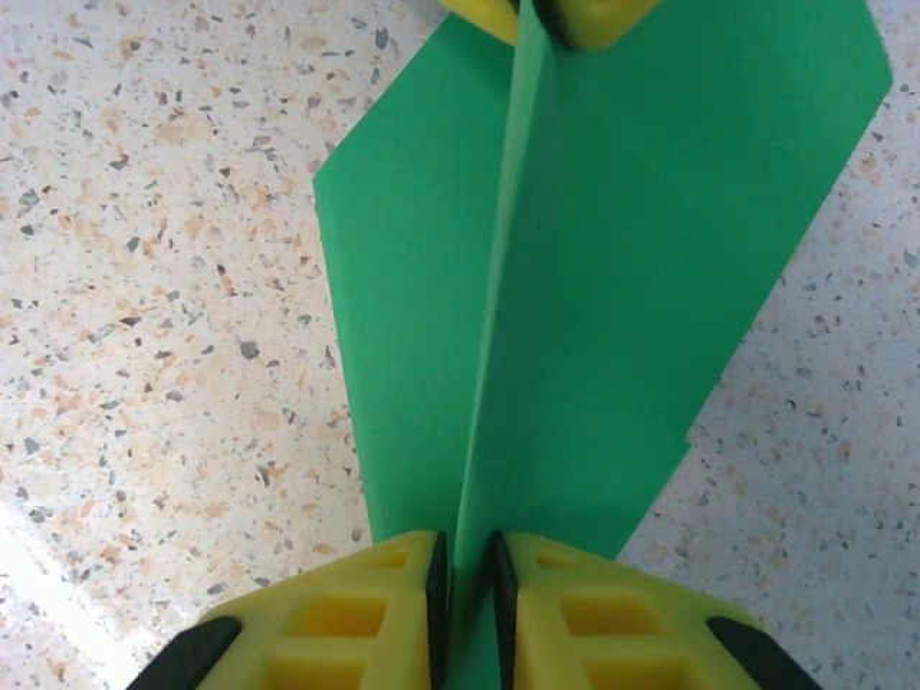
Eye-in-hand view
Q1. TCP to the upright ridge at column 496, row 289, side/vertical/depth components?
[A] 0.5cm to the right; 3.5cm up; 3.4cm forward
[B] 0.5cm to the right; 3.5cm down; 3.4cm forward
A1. [A]

